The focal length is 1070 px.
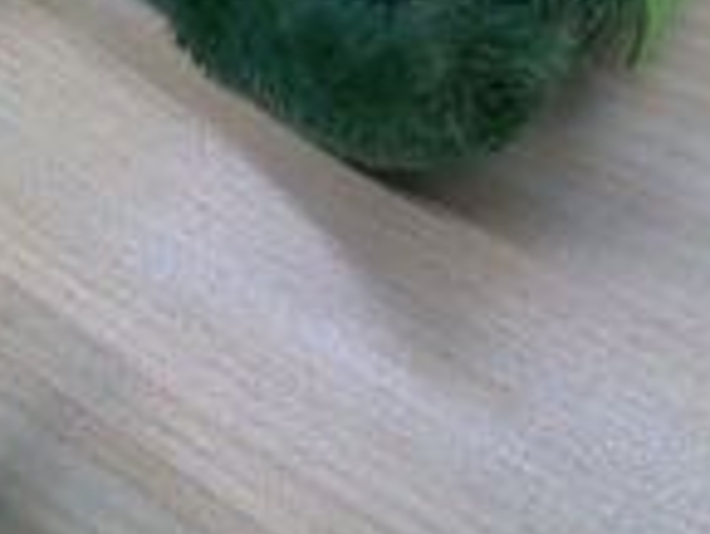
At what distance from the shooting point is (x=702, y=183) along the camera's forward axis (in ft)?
0.373

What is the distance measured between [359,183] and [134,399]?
3.2 cm

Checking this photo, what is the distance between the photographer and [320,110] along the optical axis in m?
0.105

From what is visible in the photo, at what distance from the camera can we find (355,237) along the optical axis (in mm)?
111

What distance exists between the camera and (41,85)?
11.9 centimetres

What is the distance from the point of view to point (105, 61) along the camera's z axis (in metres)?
0.120

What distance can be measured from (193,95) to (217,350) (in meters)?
0.031

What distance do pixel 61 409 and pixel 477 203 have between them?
0.047 metres

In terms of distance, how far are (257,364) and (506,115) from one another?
0.121 feet

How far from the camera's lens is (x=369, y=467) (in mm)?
100

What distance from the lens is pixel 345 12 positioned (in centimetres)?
9.9

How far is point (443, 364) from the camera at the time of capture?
0.105 meters

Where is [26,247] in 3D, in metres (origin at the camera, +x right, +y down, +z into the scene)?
(-0.034, -0.002, 0.110)

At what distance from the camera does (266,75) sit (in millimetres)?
108

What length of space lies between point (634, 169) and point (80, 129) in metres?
0.060

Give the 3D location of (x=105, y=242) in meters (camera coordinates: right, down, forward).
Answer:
(-0.026, -0.003, 0.110)

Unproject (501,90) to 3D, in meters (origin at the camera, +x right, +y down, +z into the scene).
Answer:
(0.011, -0.014, 0.082)

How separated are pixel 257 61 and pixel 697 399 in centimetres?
5.5
